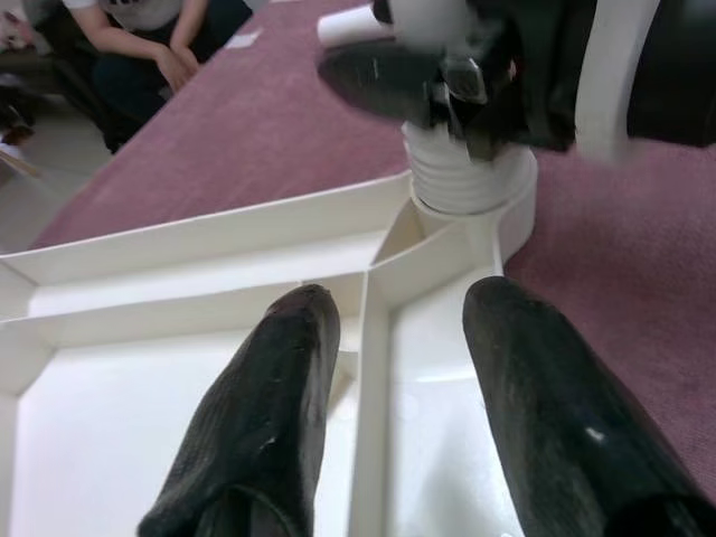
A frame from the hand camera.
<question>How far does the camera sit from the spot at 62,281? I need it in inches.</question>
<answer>13.9 inches.</answer>
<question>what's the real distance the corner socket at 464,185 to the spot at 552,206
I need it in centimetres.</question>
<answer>7.5 centimetres.</answer>
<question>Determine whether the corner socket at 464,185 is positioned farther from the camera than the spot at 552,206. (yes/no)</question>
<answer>No.</answer>
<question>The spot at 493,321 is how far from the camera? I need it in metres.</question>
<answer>0.082 metres.</answer>
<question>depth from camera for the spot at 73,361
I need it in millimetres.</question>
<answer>302 millimetres.</answer>
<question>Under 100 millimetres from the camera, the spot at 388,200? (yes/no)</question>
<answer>No.</answer>
